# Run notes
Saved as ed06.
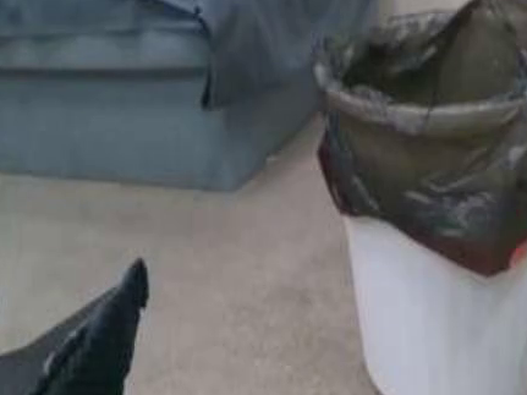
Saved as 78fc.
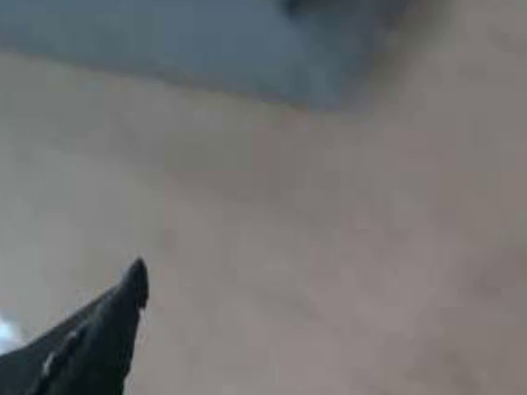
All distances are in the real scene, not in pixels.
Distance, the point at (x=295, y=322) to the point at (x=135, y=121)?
Taking depth into account, the point at (x=295, y=322) and the point at (x=135, y=121) are 42.0 cm apart.
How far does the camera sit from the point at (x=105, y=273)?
From the viewpoint of this photo, the point at (x=105, y=273) is 70.9 cm away.
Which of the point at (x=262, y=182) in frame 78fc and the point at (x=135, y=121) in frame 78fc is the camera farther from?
Of the point at (x=262, y=182) in frame 78fc and the point at (x=135, y=121) in frame 78fc, the one with the larger depth is the point at (x=135, y=121) in frame 78fc.
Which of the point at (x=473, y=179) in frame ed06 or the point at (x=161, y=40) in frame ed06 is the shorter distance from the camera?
Between the point at (x=473, y=179) in frame ed06 and the point at (x=161, y=40) in frame ed06, the one closer to the camera is the point at (x=473, y=179) in frame ed06.
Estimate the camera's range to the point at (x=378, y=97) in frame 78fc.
The distance from the camera to the point at (x=378, y=97) in frame 78fc is 73.0 cm.
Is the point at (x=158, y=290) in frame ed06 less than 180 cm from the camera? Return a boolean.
true
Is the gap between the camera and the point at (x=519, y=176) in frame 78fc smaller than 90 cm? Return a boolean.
true
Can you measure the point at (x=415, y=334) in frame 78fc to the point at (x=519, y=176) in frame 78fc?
The actual distance between the point at (x=415, y=334) in frame 78fc and the point at (x=519, y=176) in frame 78fc is close to 17.8 cm.
